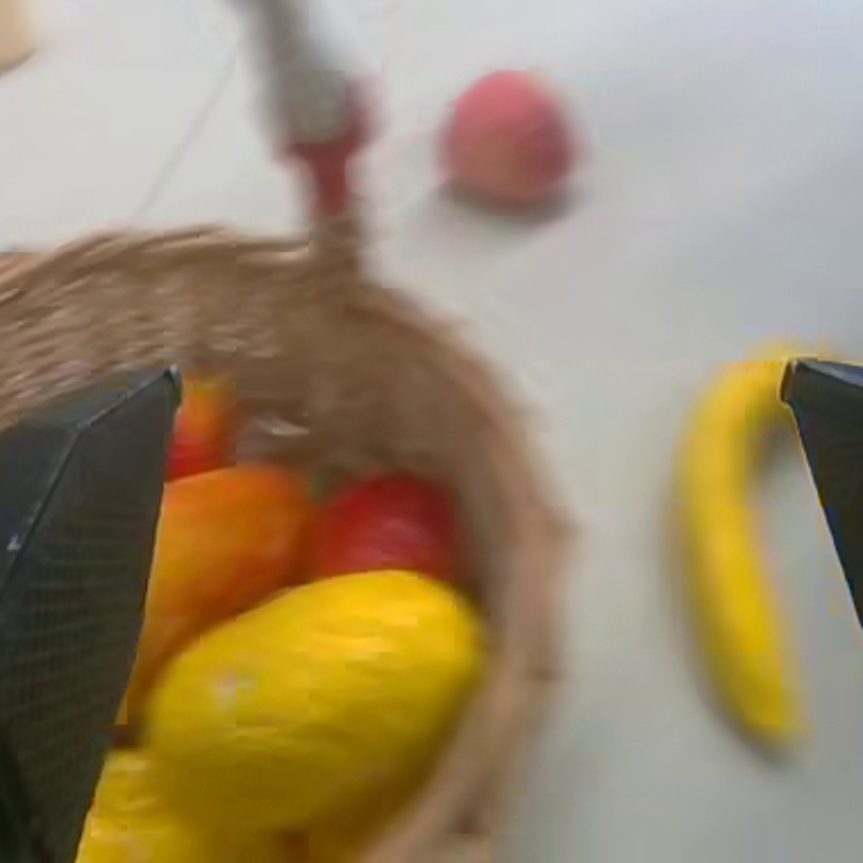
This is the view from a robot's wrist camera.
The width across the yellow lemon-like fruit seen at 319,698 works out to 4.5 centimeters.
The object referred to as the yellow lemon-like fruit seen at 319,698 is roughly 7.5 centimeters long.
